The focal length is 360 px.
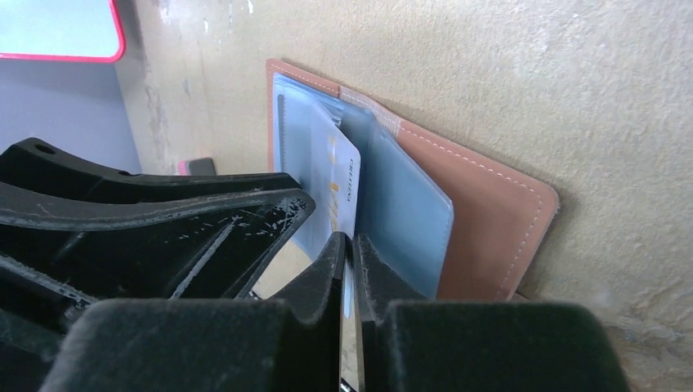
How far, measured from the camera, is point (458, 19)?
0.361 feet

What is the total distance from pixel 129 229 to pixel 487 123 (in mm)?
131

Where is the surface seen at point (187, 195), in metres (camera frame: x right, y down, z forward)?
(-0.077, -0.003, 0.165)

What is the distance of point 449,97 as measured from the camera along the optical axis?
0.12 meters

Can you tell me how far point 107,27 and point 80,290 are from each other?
14.59 inches

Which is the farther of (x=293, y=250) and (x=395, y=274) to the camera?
(x=293, y=250)

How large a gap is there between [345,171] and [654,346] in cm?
10.8

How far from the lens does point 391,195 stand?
138 mm

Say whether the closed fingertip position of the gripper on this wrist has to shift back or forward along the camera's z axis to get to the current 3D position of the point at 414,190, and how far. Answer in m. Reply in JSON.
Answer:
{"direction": "back", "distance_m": 0.022}

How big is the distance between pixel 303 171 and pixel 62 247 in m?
0.10

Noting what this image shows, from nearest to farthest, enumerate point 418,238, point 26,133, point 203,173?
point 418,238, point 203,173, point 26,133

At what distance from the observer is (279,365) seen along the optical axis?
3.1 cm

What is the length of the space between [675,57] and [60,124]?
2.435 ft

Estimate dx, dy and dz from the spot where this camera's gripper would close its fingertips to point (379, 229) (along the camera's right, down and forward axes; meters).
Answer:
(0.013, -0.004, 0.000)

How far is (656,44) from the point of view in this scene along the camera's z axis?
77mm

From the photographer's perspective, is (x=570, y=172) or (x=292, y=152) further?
(x=292, y=152)

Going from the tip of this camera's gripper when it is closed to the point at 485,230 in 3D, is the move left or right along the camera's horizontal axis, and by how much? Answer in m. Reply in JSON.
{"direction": "right", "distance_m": 0.047}

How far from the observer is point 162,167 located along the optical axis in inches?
19.06

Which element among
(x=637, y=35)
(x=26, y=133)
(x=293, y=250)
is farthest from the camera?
(x=26, y=133)

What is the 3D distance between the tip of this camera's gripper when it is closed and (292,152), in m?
0.06

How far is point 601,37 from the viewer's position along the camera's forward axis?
0.08 metres

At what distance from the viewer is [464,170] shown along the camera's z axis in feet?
0.40

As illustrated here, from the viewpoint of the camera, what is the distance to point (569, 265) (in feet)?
0.34

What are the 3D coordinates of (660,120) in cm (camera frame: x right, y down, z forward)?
(7.0, -1.9, 8.0)

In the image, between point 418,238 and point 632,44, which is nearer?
point 632,44

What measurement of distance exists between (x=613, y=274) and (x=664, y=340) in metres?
0.02

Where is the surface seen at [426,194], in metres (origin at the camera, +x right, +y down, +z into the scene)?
(0.025, -0.003, 0.123)
